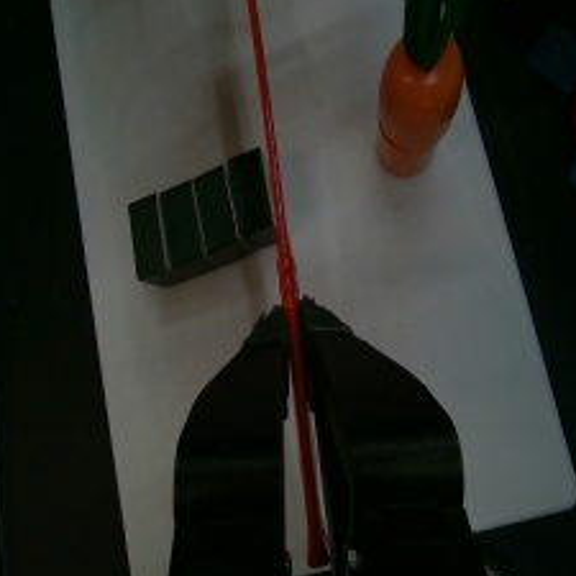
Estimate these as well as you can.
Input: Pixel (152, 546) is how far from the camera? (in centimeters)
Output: about 26.1 centimeters
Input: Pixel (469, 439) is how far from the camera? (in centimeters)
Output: about 23.2 centimeters
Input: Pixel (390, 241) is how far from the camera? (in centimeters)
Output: about 25.1 centimeters
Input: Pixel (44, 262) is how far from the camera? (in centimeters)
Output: about 29.5 centimeters
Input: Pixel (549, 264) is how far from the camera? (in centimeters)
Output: about 23.4 centimeters
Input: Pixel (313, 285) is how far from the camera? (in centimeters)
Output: about 25.7 centimeters
